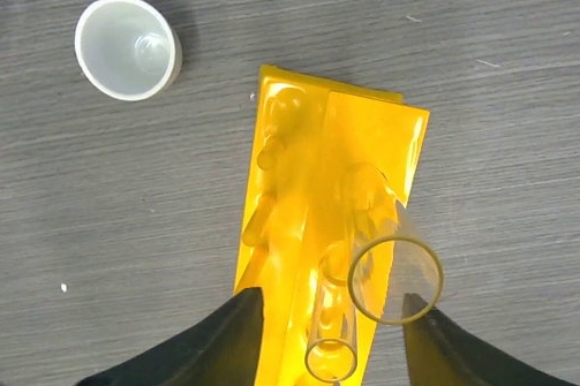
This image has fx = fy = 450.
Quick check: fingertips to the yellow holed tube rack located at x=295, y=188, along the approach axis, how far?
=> 10.6 centimetres.
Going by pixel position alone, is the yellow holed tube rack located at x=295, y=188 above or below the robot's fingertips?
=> Above.
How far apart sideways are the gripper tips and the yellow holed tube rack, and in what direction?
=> Left 2.2 centimetres.
